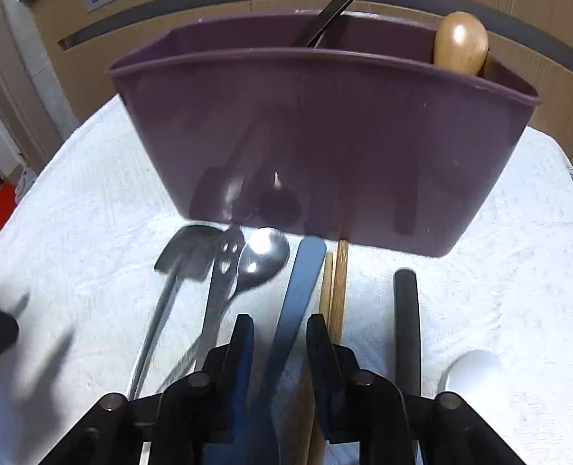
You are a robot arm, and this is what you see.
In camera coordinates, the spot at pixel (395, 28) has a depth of 0.12 m.
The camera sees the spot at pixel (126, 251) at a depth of 0.17 m.
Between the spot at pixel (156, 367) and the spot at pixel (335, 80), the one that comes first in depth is the spot at pixel (335, 80).
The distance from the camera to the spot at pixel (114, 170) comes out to 0.22 m.
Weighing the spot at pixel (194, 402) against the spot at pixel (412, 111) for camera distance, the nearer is the spot at pixel (194, 402).
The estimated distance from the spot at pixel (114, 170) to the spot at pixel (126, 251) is 0.10 m.
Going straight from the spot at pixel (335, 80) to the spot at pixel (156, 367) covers 0.15 m.
